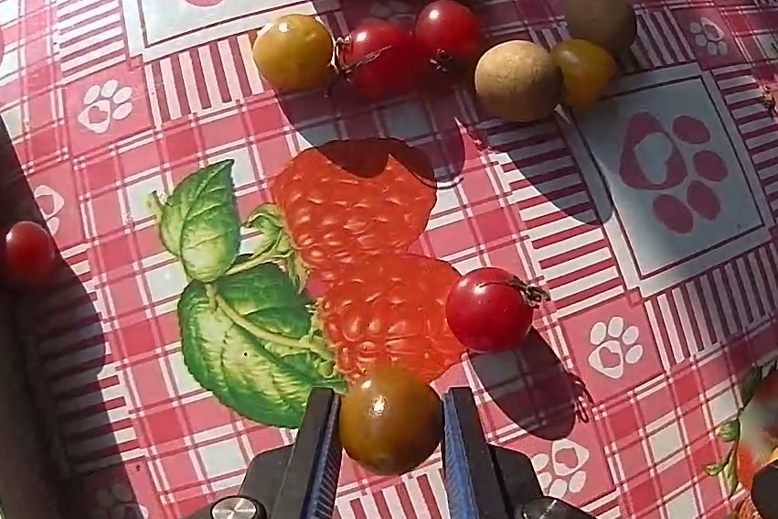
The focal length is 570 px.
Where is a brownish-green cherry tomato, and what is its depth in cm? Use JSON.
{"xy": [391, 422], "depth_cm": 10.7}
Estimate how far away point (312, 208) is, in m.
0.157
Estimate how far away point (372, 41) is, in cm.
14.9
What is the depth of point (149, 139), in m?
0.155
